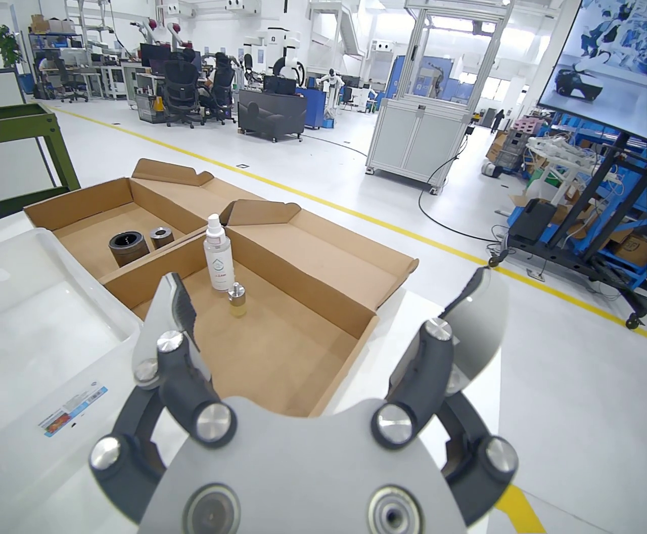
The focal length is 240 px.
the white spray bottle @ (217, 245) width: 1.5 inches
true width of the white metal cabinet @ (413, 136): 37.6 inches
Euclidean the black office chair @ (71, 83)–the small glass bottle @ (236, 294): 265.4 inches
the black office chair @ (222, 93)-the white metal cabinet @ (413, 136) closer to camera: the white metal cabinet
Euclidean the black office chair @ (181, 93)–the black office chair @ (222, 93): 29.9 inches
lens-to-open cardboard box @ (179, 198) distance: 21.6 inches
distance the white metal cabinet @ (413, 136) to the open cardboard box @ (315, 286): 114.1 inches
